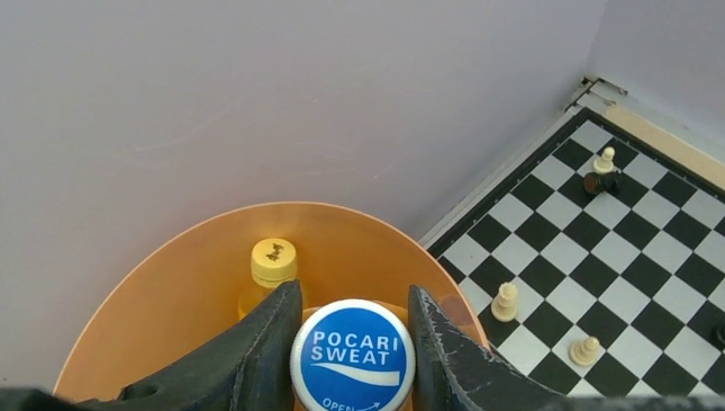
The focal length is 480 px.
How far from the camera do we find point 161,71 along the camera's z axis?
24.5cm

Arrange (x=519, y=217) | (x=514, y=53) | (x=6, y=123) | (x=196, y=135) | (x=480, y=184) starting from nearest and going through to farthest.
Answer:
(x=6, y=123)
(x=196, y=135)
(x=514, y=53)
(x=519, y=217)
(x=480, y=184)

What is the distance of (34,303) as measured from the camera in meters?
0.275

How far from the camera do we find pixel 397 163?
453mm

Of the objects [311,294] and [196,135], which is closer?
[196,135]

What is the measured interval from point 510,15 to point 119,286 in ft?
1.250

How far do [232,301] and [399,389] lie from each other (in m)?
0.264

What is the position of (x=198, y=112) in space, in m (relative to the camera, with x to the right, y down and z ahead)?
(-0.091, -0.052, 0.274)

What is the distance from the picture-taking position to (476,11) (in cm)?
39.3

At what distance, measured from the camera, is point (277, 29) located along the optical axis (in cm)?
27.6

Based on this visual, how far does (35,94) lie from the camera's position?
0.696 ft

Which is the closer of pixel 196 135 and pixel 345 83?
pixel 196 135

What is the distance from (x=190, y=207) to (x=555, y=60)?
44.9 centimetres

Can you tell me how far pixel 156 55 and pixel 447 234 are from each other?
1.182ft

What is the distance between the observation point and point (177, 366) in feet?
0.286

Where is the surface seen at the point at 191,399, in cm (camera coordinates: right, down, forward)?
(-2.3, 2.6, 6.5)

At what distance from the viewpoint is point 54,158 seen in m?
0.235

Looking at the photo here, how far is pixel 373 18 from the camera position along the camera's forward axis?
1.053 feet

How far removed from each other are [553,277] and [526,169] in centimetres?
13.4

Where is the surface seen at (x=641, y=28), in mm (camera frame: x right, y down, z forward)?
(326, -206, 552)

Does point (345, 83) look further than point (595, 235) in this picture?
No

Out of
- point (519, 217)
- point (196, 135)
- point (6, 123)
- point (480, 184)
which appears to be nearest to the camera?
point (6, 123)

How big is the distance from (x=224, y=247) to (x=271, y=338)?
22.7cm
